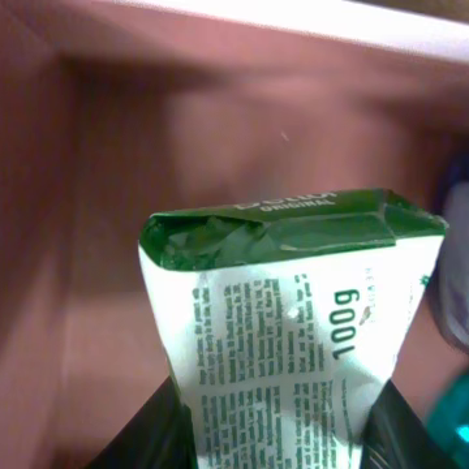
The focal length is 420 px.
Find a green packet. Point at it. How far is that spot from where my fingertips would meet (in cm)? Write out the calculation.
Where the fingertips would meet: at (253, 388), depth ~ 9.5 cm
Green packet: at (288, 278), depth ~ 6.4 cm
Ahead = object depth - fingertip depth = 6.4 - 9.5 = -3.1 cm
Right of the fingertips ~ 0.5 cm
Down from the fingertips ~ -2.8 cm
Straight-line distance = sqrt(ahead**2 + right**2 + down**2) = sqrt((-3.1)**2 + 0.5**2 + (-2.8)**2) = 4.2 cm
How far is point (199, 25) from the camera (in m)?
0.082
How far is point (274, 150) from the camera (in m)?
0.164
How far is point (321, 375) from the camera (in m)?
0.071
